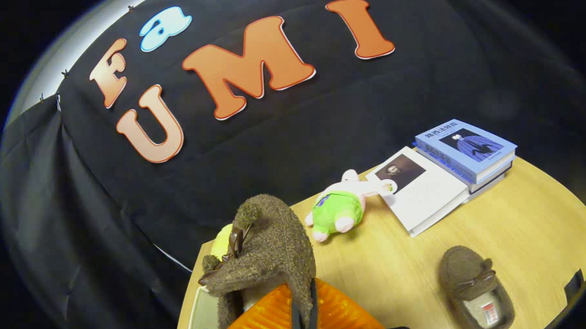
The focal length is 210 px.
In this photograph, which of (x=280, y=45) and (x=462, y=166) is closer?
(x=462, y=166)

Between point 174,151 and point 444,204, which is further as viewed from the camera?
point 174,151

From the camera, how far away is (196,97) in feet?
2.077

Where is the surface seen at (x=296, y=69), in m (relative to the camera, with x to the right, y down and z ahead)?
(0.007, -0.344, 0.610)

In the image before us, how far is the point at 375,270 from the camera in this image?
13.26 inches

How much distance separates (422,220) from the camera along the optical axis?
13.71 inches

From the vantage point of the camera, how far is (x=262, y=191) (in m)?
0.783

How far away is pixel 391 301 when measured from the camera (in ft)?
0.840

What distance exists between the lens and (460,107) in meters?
0.641

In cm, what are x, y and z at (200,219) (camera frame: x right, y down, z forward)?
(-40.7, 26.2, 83.5)

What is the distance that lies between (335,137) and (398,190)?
1.043 ft

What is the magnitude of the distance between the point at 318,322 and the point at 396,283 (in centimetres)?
31.1

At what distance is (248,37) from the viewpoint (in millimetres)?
555

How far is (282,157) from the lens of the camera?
2.391 ft

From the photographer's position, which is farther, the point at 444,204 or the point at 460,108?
the point at 460,108

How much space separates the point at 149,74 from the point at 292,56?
51.6 cm

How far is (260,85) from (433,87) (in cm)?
61.1

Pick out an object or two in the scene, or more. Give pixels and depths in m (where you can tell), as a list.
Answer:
- tabletop (403, 273): 0.298 m
- brown fuzzy fabric slipper (267, 250)
